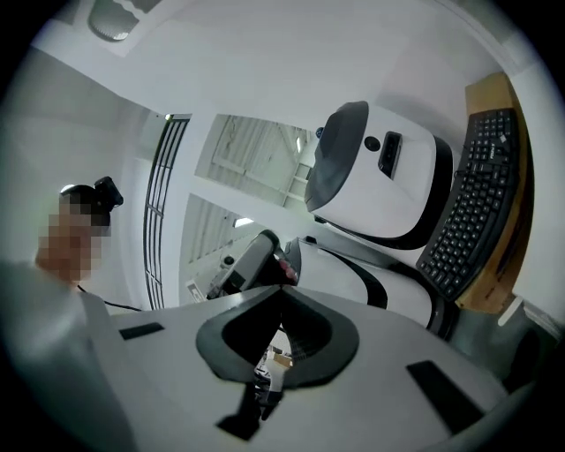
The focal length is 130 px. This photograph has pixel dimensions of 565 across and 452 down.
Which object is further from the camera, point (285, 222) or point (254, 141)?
point (254, 141)

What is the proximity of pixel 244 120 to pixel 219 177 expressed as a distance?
3.475 ft

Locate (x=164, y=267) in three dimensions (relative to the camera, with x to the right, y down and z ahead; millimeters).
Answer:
(-1977, 751, 1721)

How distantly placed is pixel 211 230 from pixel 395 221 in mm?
2704

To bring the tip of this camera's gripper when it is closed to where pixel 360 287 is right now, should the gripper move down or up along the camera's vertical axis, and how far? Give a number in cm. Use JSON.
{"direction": "down", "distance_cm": 20.7}

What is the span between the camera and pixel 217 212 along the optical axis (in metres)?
2.397

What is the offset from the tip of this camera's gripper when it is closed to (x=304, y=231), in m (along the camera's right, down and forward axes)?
(0.182, 0.027, 1.057)

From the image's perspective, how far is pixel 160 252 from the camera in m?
1.776

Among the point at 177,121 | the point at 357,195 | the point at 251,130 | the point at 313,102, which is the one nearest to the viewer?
the point at 357,195

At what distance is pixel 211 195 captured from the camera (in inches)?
52.00

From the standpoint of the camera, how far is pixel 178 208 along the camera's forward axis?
1454 millimetres

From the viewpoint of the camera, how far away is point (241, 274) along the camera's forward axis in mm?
137

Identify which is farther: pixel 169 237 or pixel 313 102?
pixel 169 237

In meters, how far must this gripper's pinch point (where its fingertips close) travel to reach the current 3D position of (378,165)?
0.432

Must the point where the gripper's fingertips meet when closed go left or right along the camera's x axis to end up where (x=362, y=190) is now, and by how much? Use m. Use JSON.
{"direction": "right", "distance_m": 0.246}

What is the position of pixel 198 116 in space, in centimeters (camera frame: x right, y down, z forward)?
(-106.1, -131.7, 122.4)

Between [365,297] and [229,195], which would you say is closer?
[365,297]

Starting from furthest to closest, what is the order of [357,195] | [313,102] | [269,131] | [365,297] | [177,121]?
1. [269,131]
2. [177,121]
3. [313,102]
4. [365,297]
5. [357,195]

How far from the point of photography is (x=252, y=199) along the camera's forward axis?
1.241 m

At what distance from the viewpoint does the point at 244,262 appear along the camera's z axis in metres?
0.135

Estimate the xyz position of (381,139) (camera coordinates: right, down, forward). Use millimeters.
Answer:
(305, -259, 324)

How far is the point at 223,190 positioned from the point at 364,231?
50.57 inches

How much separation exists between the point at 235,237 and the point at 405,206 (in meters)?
3.416

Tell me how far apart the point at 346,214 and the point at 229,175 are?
90.06 inches

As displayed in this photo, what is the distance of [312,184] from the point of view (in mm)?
474

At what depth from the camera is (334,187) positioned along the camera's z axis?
1.311 feet

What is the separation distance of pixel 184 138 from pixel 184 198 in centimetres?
77.9
